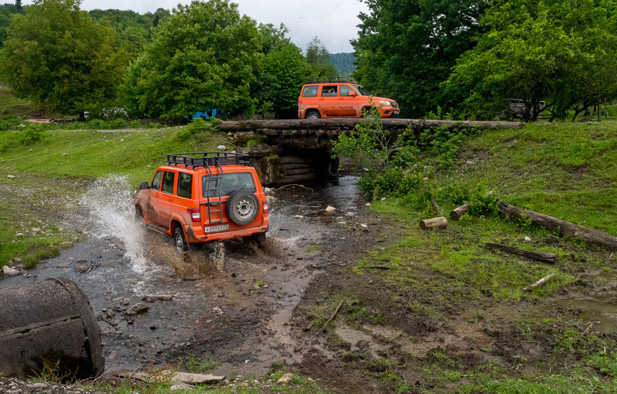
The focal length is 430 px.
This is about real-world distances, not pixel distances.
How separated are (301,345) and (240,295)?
2113 mm

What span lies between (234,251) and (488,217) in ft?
21.8

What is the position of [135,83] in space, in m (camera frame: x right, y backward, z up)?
(-14.56, -36.22, 9.59)

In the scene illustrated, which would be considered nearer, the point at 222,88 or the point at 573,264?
the point at 573,264

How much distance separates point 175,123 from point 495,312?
30.4 metres

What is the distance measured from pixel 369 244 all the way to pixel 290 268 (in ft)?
7.57

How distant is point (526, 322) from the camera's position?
6.22 meters

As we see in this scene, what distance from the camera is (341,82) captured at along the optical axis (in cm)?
1970

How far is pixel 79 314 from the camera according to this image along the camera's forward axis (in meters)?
4.70

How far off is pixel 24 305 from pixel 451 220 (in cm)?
979

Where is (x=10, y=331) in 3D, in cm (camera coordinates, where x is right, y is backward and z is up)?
(-298, -429, -135)

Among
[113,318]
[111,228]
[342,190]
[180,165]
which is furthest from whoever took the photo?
[342,190]

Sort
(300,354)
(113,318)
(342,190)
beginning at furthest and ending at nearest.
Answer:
(342,190) → (113,318) → (300,354)

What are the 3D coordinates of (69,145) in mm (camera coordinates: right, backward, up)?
(-13962, -25172, 3015)

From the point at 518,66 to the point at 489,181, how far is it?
5403 mm

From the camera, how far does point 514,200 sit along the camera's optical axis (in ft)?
38.1

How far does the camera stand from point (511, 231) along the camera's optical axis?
10289 millimetres

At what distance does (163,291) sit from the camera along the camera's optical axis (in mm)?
7910

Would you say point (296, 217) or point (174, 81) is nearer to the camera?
point (296, 217)

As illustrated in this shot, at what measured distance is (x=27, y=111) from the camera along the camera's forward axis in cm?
5503

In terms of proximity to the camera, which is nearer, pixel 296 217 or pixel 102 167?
pixel 296 217

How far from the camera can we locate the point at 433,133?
56.1 feet

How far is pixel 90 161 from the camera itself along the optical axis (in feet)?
70.7
